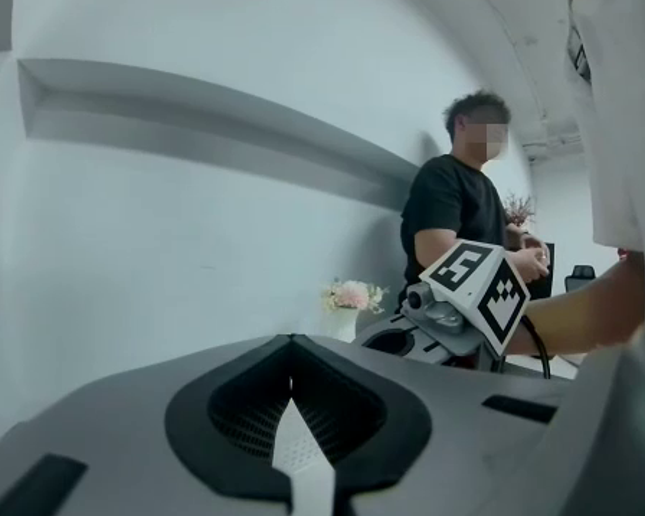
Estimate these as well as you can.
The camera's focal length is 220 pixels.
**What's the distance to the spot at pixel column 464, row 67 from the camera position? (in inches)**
About 49.3 inches

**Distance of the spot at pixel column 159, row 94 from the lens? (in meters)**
About 0.378 meters

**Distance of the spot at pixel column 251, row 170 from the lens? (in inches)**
About 23.7 inches

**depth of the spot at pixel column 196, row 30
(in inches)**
About 12.2 inches

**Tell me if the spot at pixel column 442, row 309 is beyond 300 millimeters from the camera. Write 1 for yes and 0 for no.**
0

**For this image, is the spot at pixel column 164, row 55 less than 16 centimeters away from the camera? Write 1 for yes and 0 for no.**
0

